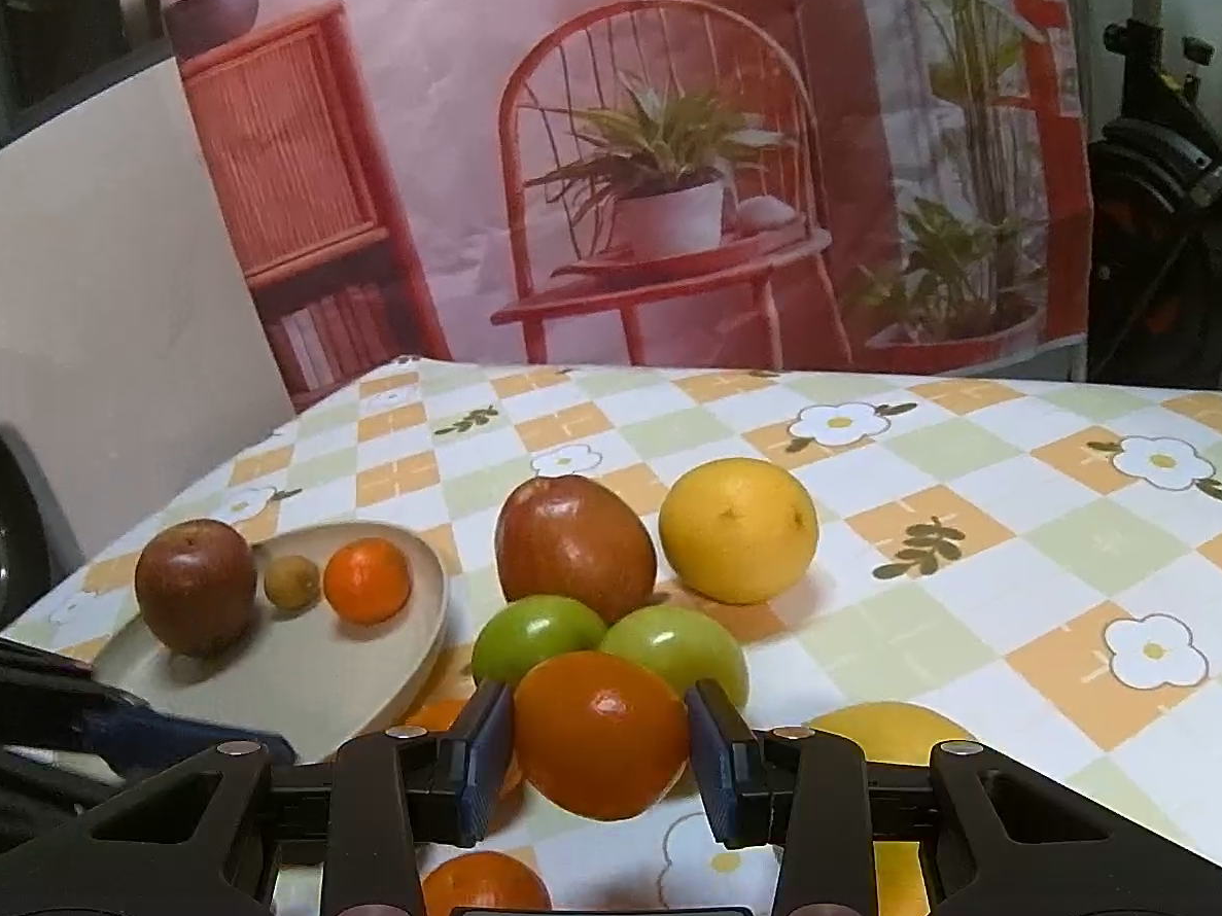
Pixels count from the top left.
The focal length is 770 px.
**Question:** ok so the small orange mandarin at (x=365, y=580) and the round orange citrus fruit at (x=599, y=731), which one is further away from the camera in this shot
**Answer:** small orange mandarin

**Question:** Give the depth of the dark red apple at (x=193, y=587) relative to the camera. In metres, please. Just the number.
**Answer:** 0.314

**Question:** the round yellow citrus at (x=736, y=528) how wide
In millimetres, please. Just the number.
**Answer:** 57

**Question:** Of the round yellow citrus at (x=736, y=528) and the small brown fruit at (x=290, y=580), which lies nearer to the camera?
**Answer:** round yellow citrus

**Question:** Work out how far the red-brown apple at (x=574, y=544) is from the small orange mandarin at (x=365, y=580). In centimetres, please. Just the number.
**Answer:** 10.6

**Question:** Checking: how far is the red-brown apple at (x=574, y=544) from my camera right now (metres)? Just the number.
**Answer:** 0.276

